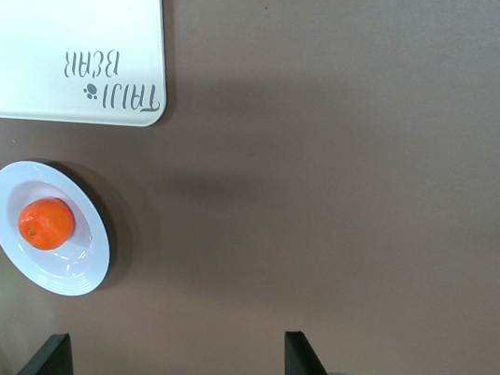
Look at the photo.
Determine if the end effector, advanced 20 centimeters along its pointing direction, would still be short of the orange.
yes
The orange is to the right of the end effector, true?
no
